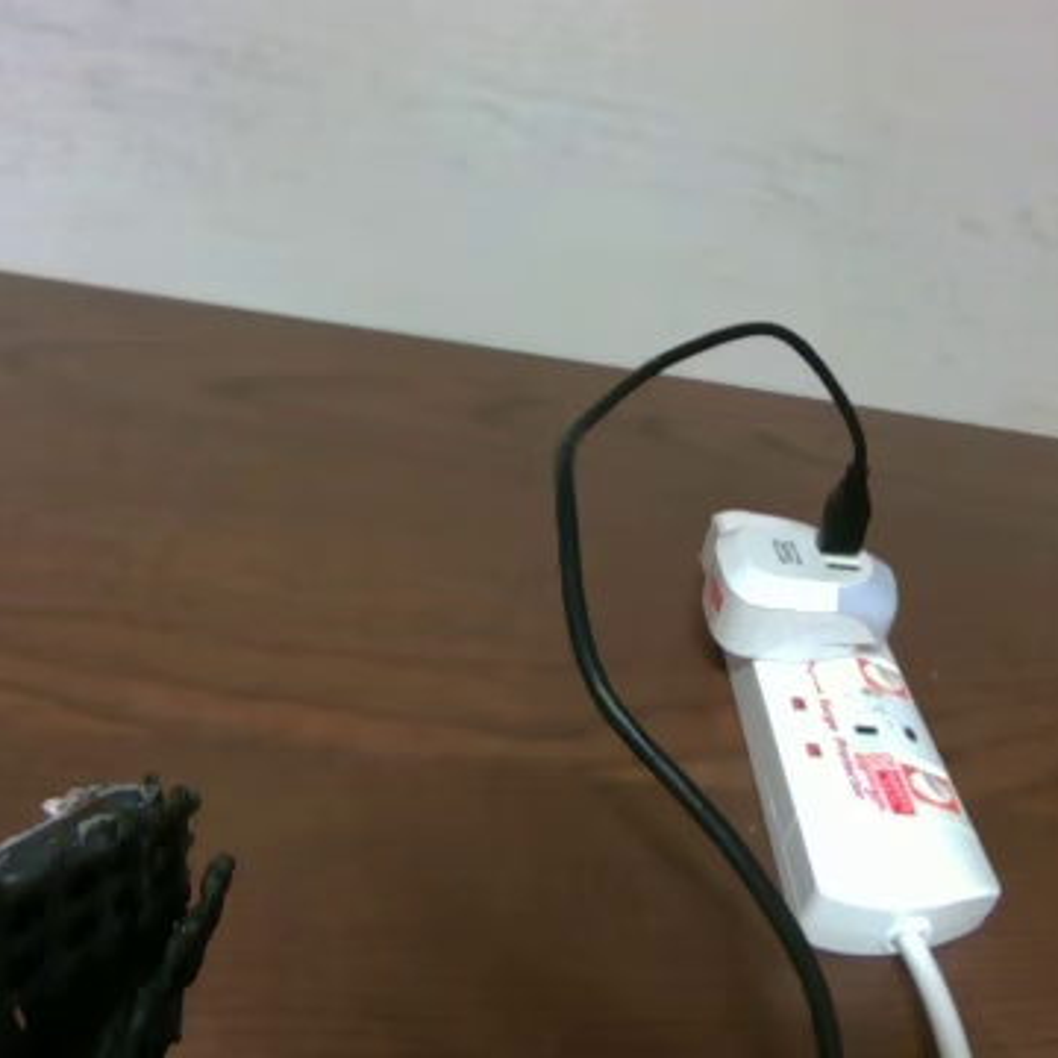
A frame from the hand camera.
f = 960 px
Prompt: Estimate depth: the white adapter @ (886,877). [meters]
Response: 0.270 meters

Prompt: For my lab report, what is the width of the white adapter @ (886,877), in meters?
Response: 0.062 meters

